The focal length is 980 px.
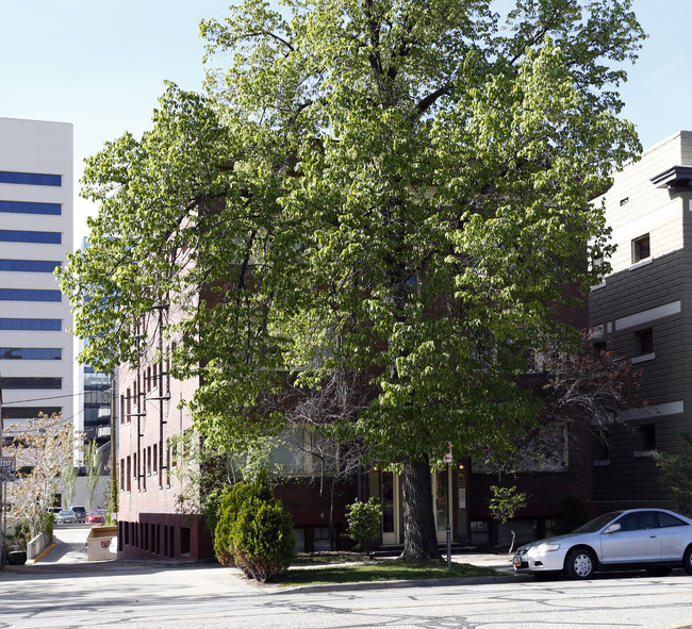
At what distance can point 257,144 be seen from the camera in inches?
909

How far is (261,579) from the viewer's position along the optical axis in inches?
824

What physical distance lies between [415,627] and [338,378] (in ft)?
45.6

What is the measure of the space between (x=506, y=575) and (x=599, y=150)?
9.38 metres

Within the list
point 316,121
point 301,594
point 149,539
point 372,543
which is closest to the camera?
point 301,594

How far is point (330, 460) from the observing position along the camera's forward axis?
29.6 meters

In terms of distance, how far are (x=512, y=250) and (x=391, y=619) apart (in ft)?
27.6

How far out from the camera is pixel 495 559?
26703mm

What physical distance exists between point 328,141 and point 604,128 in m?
5.80

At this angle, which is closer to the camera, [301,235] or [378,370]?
[301,235]

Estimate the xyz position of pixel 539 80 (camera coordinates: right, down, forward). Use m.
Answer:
(3.86, -4.68, 19.64)

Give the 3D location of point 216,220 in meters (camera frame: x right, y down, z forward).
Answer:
(-2.78, -2.02, 21.12)

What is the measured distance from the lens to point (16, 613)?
16.6 m

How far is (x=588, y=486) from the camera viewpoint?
105ft

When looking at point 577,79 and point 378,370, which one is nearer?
point 577,79

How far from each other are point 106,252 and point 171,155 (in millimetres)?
2523

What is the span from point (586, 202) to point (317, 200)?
557 centimetres

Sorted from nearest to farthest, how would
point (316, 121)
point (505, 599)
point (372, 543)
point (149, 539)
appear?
point (505, 599) < point (316, 121) < point (372, 543) < point (149, 539)

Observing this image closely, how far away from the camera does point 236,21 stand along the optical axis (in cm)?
2447

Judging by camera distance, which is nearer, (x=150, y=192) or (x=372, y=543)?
(x=150, y=192)

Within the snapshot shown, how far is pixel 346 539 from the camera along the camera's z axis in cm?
2983

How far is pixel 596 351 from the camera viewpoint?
32469mm

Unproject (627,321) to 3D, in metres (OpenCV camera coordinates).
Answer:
(10.09, 0.27, 35.19)
